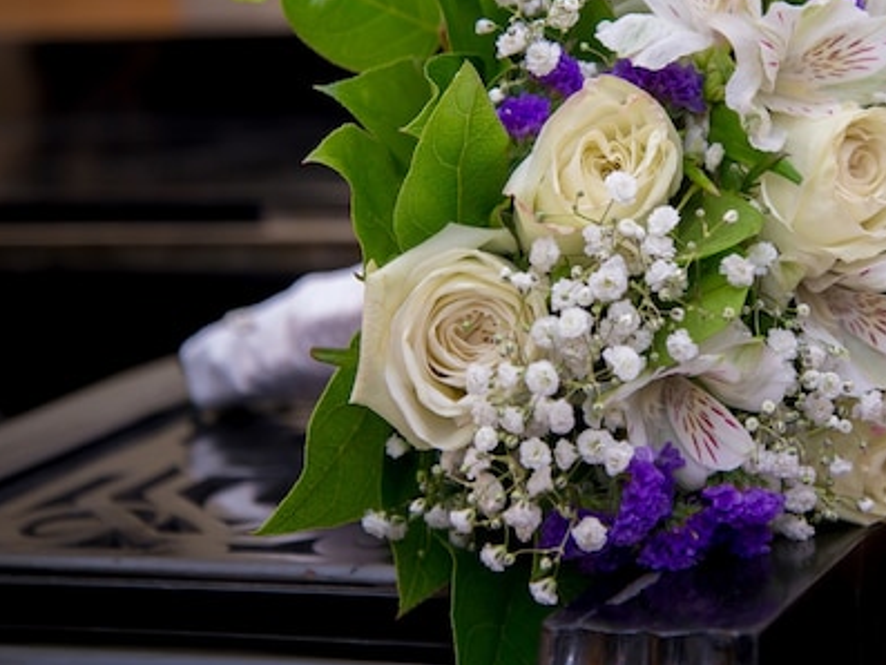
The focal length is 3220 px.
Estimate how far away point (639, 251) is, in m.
0.889
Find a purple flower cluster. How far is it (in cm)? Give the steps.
Location: (670, 523)
Opposite edges: (538, 534), (782, 509)
Apparent size = √((782 - 538)² + (534 - 509)²) = 245 px
Actual size ≈ 6.8 cm
Depth = focal length · actual size / apparent size = 3220 · 6.8 / 245 = 89.4 cm
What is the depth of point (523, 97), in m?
0.920
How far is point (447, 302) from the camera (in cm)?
89.9
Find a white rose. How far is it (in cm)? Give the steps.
Location: (436, 333)
Opposite edges: (398, 431), (478, 228)
Apparent size = √((478 - 398)² + (431 - 228)²) = 218 px
Actual size ≈ 6.1 cm
Depth = focal length · actual size / apparent size = 3220 · 6.1 / 218 = 90.1 cm
